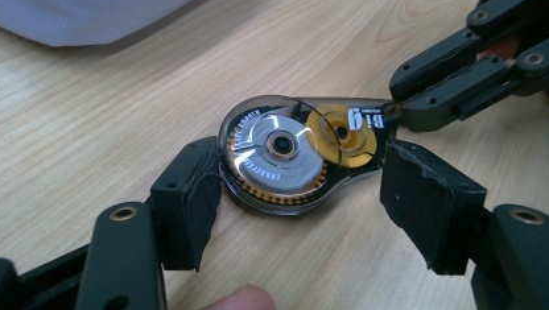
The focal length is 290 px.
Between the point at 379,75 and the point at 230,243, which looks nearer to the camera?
the point at 230,243

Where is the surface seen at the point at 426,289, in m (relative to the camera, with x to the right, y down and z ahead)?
(0.057, 0.051, 0.107)

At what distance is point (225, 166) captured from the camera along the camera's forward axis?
3.82 inches

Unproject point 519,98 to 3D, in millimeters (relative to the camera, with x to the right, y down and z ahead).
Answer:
(149, -35, 174)

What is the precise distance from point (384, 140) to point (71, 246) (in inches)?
4.85

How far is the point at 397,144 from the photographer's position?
0.088 m

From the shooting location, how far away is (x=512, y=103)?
6.70 inches

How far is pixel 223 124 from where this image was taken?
103 mm

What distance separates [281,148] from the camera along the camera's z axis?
0.359ft

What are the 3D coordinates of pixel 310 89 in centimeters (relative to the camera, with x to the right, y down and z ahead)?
(1.9, -3.4, 14.7)

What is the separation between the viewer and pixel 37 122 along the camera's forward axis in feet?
0.367

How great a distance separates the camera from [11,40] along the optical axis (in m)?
0.128

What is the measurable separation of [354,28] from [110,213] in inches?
6.74

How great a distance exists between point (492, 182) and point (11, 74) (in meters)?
0.223

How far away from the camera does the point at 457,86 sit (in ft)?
0.391

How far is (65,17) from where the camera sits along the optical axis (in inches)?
4.28

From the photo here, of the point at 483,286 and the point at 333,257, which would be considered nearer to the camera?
the point at 483,286

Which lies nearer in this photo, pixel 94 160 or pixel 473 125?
pixel 94 160

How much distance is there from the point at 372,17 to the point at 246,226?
0.162 meters

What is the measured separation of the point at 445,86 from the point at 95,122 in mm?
147

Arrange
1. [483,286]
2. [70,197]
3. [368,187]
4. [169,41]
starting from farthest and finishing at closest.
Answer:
[169,41] > [368,187] > [70,197] > [483,286]

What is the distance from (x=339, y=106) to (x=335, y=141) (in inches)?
0.73

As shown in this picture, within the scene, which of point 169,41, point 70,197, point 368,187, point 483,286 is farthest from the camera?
point 169,41
